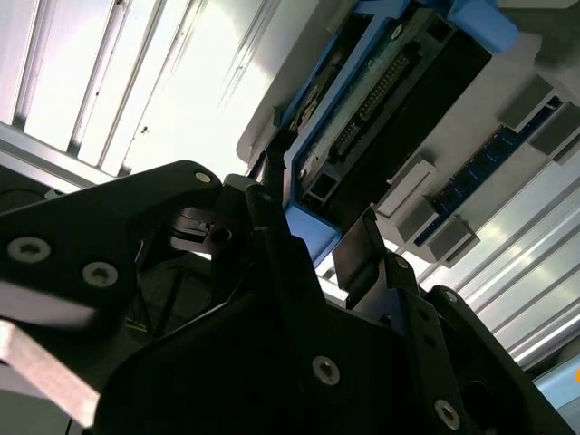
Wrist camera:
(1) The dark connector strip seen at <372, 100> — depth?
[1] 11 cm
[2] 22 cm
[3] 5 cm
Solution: 1
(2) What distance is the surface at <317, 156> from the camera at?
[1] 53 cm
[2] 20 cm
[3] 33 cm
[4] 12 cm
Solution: 4
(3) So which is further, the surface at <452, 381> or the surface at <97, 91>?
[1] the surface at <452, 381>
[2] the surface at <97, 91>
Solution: 2
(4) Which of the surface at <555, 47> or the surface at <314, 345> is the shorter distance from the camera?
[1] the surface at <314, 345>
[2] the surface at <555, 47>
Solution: 1
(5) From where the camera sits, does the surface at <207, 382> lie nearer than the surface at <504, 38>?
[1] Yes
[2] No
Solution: 1
